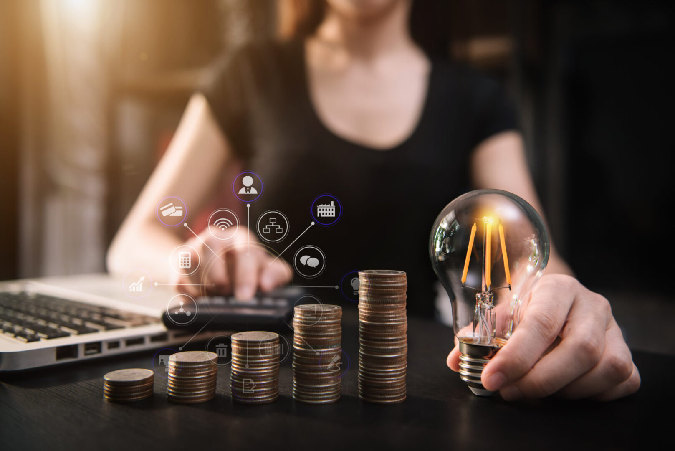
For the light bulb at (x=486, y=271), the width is 2.2 in.
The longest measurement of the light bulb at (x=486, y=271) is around 4.1 in.
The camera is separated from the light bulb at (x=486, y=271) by 12.0 in.
